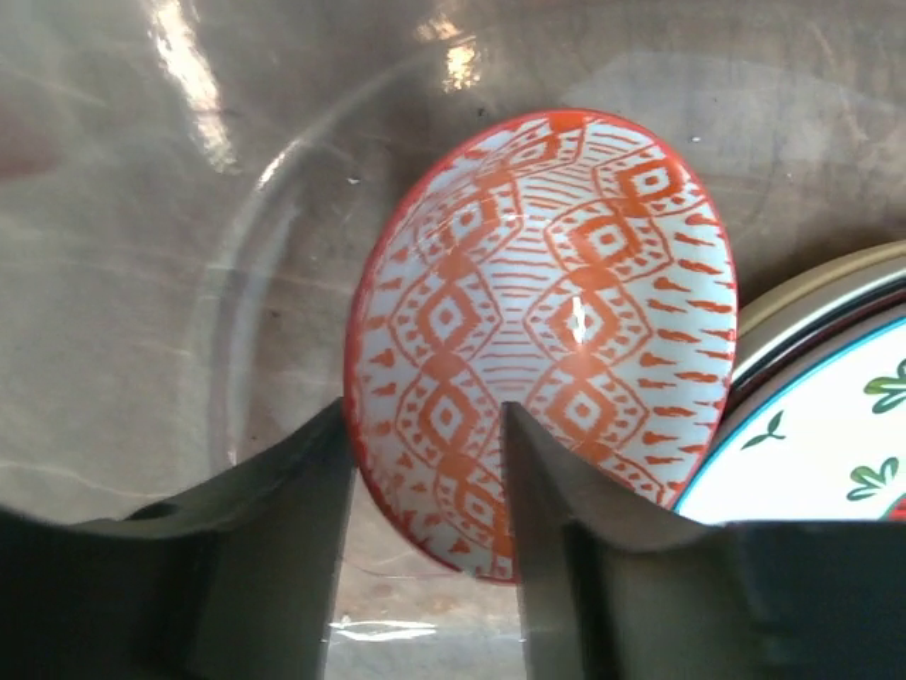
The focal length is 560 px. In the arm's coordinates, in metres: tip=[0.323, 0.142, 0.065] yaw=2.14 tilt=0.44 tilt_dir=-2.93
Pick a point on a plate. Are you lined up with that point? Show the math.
Plate: at (810, 449)
Going straight down, the gripper lands at: (429, 409)
Gap right in the picture: about 0.130 m
Gap up in the picture: about -0.032 m
Picture right, in the arm's axes = (cos(yaw), sin(yaw)) = (cos(2.14), sin(2.14)) = (-0.539, 0.842)
Picture up, in the arm's axes = (-sin(yaw), cos(yaw)) = (-0.842, -0.539)
Move = gap right * picture right + gap up * picture up = 0.130 * (-0.539, 0.842) + (-0.032) * (-0.842, -0.539) = (-0.043, 0.127) m
Goal = tip + move = (0.323, 0.142) + (-0.043, 0.127) = (0.280, 0.269) m
Length of the move = sqrt((-0.043)^2 + 0.127^2) = 0.134 m
Lined up (within 0.02 m)? 0.134 >= 0.02, so no
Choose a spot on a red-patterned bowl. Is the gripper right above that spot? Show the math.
Red-patterned bowl: at (552, 272)
Going straight down, the gripper lands at: (429, 409)
Gap right in the picture: about 0.039 m
Gap up in the picture: about 0.028 m
Picture right, in the arm's axes = (cos(yaw), sin(yaw)) = (cos(2.14), sin(2.14)) = (-0.539, 0.842)
Picture up, in the arm's axes = (-sin(yaw), cos(yaw)) = (-0.842, -0.539)
Move = gap right * picture right + gap up * picture up = 0.039 * (-0.539, 0.842) + 0.028 * (-0.842, -0.539) = (-0.045, 0.018) m
Goal = tip + move = (0.323, 0.142) + (-0.045, 0.018) = (0.278, 0.160) m
Length of the move = sqrt((-0.045)^2 + 0.018^2) = 0.048 m
Lined up (within 0.02 m)? 0.048 >= 0.02, so no
